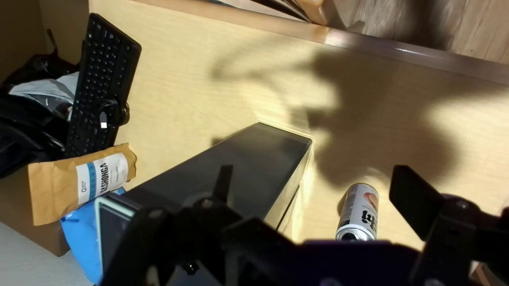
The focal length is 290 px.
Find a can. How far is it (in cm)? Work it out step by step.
Location: (360, 210)
Edge pixels: (341, 211), (377, 213)
Span in pixels = √((377 − 341)² + (213 − 211)²) = 36 px
True span ≈ 5.6 cm
Depth = focal length × true span ÷ span in pixels = 290 × 5.6 ÷ 36 = 45.1 cm
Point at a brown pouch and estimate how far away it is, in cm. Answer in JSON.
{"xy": [79, 178], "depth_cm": 66.7}
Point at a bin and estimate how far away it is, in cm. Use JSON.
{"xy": [254, 158], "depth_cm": 42.0}
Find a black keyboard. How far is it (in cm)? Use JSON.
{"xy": [103, 83], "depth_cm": 68.6}
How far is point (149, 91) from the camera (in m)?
0.67
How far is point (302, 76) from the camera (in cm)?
51.8
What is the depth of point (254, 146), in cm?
46.2
